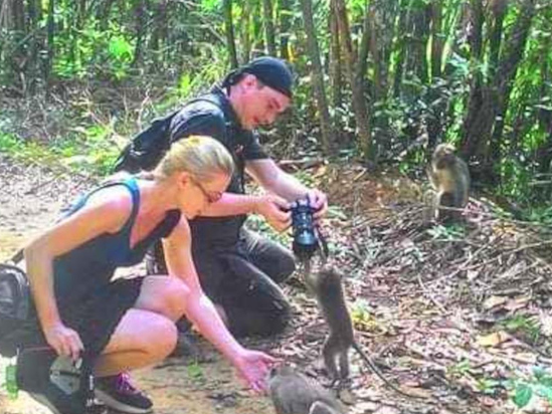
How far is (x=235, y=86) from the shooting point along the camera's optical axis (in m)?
4.73

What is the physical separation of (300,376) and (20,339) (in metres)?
1.12

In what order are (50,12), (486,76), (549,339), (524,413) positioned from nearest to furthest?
(524,413), (549,339), (486,76), (50,12)

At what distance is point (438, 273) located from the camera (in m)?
5.95

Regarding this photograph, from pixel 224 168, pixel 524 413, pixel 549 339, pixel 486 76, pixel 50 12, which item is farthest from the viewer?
pixel 50 12

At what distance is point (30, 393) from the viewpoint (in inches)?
149

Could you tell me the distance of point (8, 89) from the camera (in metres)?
13.5

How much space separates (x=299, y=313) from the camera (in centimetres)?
539

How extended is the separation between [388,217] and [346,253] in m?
0.63

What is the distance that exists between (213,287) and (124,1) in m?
10.1

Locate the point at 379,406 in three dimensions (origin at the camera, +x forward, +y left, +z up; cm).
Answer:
(425, -45, -87)

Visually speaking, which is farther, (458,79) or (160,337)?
(458,79)

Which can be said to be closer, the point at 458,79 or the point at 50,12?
the point at 458,79

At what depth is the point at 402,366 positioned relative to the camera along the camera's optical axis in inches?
184

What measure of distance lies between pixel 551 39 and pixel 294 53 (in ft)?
8.39

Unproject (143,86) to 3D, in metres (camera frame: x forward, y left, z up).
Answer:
(12.39, 1.69, 1.53)

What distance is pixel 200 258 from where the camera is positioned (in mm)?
4935

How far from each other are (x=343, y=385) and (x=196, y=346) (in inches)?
31.6

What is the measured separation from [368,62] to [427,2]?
700mm

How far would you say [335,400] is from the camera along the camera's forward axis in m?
3.96

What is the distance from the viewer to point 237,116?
475 cm

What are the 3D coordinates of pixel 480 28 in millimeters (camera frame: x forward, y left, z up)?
(6968, -1468, 1283)

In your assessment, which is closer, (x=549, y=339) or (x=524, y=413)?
(x=524, y=413)
